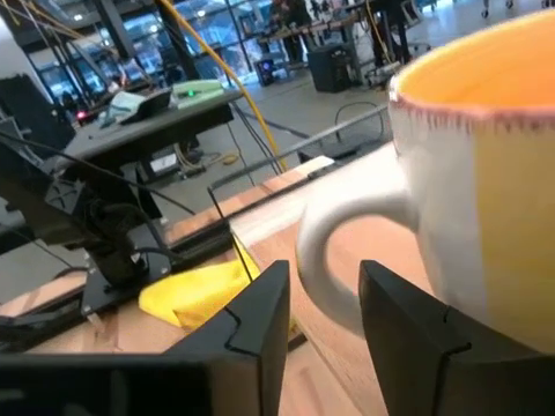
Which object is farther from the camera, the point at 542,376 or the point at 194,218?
the point at 194,218

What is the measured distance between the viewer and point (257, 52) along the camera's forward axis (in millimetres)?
5290

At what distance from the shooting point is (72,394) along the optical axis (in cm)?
3.7

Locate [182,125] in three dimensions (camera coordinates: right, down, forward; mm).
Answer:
(-218, -189, 873)

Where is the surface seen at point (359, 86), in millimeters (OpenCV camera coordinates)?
(955, -1424, 4359)

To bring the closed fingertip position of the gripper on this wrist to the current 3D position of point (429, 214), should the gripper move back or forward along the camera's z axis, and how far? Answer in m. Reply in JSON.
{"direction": "back", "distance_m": 0.032}

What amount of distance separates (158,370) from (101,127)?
1.175 m

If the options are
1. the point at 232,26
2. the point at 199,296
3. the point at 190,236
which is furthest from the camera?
the point at 232,26

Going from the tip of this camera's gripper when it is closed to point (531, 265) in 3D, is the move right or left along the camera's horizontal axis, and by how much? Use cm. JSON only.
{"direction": "right", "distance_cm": 2.8}

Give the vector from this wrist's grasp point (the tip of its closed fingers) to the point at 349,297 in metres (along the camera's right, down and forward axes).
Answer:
(0.005, 0.006, -0.004)

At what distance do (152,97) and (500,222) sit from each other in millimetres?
1008

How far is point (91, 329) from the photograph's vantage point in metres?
0.484

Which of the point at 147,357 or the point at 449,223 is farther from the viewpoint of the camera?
the point at 449,223

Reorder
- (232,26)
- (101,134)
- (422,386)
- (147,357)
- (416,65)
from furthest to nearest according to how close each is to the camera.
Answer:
(232,26) → (101,134) → (416,65) → (422,386) → (147,357)

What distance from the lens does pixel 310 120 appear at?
376.0 cm

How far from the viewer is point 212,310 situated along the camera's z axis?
39.2cm

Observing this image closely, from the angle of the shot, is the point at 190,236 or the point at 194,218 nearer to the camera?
the point at 190,236

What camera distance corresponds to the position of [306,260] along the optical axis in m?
0.097

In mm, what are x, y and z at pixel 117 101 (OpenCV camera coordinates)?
(-457, -306, 1095)

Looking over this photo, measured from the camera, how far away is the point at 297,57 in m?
5.385

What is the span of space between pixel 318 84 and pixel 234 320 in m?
4.818

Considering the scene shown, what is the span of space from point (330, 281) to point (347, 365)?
63mm

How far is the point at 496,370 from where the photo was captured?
47 millimetres

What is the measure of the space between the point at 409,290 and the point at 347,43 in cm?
460.8

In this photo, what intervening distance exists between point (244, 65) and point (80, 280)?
203.78 inches

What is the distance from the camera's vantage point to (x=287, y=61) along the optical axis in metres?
5.283

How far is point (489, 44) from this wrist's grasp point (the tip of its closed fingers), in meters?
0.087
